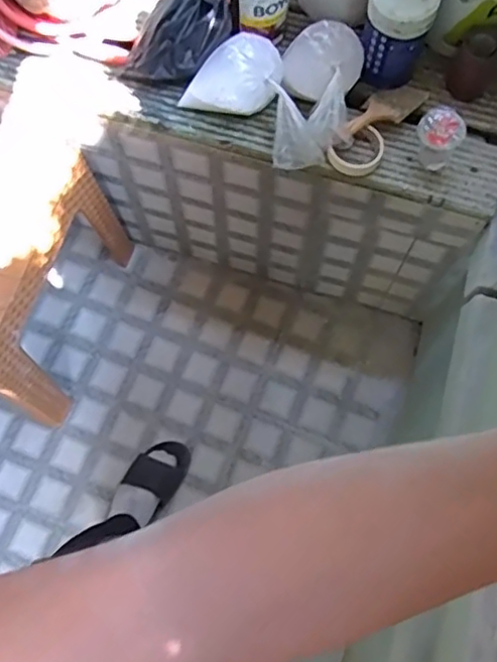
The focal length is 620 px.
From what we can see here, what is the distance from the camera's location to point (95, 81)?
3.696 feet

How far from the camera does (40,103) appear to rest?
45.38 inches

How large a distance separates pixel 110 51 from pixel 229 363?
2.409 ft

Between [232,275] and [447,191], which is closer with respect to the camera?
[447,191]

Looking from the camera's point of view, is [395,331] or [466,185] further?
[395,331]

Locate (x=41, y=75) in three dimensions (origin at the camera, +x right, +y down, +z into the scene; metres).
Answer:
(-0.378, -0.469, 1.130)

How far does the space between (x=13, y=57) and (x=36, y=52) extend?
0.141 ft

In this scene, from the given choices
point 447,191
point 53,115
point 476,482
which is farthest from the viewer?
point 53,115

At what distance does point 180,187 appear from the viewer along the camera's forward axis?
1258 millimetres

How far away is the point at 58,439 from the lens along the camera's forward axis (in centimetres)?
145.5

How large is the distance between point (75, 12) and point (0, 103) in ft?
0.756

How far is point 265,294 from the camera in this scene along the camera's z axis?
155.3 cm

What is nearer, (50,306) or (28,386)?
(28,386)

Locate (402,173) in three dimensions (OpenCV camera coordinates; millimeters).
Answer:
(263, -268, 1048)

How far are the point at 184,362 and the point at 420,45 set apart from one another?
33.77 inches

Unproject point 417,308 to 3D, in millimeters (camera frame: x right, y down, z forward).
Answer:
(409, -54, 1488)

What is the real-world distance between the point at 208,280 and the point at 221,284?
36 mm

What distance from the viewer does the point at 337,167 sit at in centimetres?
104.4

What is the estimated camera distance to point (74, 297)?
1555mm

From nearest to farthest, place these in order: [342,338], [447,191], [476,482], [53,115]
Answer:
[476,482] < [447,191] < [53,115] < [342,338]

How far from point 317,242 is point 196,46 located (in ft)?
1.475

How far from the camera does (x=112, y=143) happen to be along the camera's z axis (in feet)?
3.838

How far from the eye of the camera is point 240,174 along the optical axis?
1.153 metres
